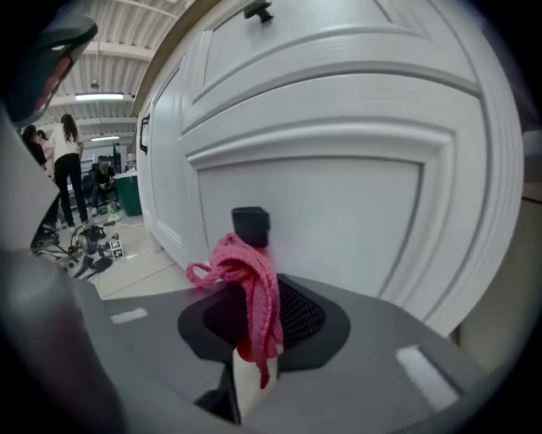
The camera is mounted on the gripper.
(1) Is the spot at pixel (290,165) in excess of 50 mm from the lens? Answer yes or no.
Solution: Yes.
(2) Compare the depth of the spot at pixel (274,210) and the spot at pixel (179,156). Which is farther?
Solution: spot at pixel (179,156)
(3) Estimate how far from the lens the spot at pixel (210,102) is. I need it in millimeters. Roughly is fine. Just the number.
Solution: 102
